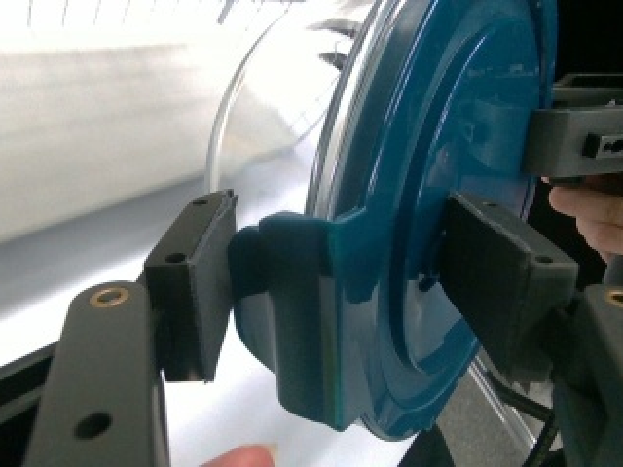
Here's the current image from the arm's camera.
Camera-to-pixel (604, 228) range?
~21.7 cm
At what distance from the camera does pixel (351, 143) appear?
~8.7 cm
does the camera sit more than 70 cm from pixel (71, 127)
No
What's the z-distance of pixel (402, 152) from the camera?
~9.0 cm
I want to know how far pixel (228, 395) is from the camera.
~30.4 cm
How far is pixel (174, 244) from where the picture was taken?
~8.3 cm
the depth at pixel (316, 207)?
~9.2 cm
